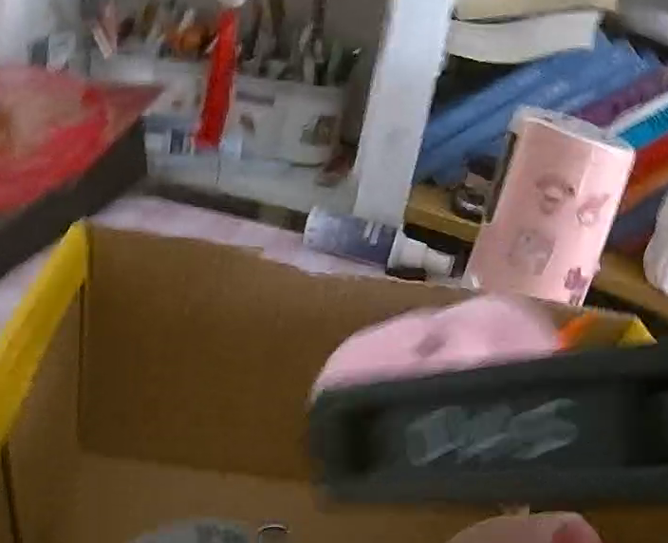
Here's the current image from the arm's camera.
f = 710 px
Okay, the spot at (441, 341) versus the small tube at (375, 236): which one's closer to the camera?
spot at (441, 341)

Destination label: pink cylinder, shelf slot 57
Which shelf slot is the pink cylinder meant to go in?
The pink cylinder should go in shelf slot 57.

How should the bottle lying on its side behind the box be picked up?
Gently, around its body

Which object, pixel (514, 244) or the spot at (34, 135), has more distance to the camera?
spot at (34, 135)

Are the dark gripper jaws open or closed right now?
The gripper is open.

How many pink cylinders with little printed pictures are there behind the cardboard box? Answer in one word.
One

